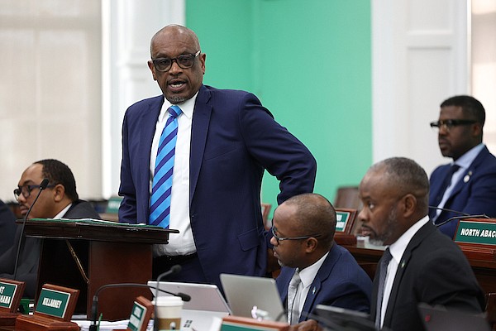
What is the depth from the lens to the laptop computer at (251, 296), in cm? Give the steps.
Edges: (224, 294), (281, 300)
Real span across the view: about 15.2 cm
Span in pixels = sqrt((281 - 224)^2 + (300 - 294)^2) = 57 px
Focal length: about 1860 px
Depth = focal length * real span / span in pixels = 1860 * 15.2 / 57 = 496.0 cm
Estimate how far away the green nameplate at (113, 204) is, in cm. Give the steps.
Edges: (115, 195), (112, 213)
Real span across the view: about 12.2 cm
Span in pixels = sqrt((115 - 112)^2 + (213 - 195)^2) = 18 px
Depth = focal length * real span / span in pixels = 1860 * 12.2 / 18 = 1260.7 cm
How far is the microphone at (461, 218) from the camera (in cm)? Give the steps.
Edges: (434, 224), (487, 215)
Real span across the view: about 20.9 cm
Span in pixels = sqrt((487 - 434)^2 + (224 - 215)^2) = 54 px
Depth = focal length * real span / span in pixels = 1860 * 20.9 / 54 = 719.9 cm
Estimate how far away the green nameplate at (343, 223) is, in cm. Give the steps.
Edges: (342, 211), (342, 232)
Real span across the view: about 9.7 cm
Span in pixels = 232 - 211 = 21 px
Depth = focal length * real span / span in pixels = 1860 * 9.7 / 21 = 859.1 cm
